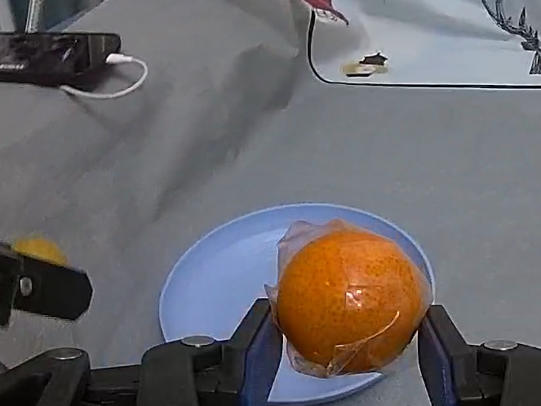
A gripper closing on the orange seen at (349, 305) needs an opening of about 3 centimeters.
